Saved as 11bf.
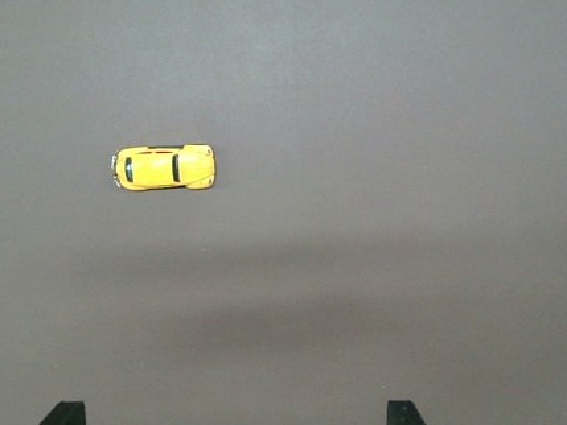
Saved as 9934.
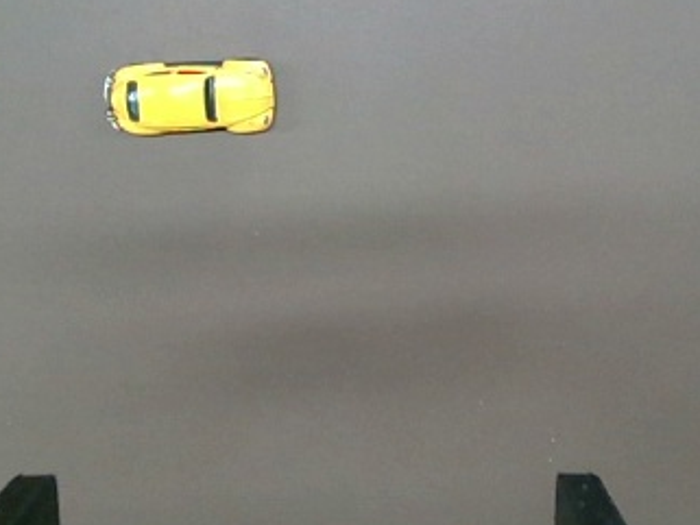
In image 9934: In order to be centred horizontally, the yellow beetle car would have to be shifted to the right.
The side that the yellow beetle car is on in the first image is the left.
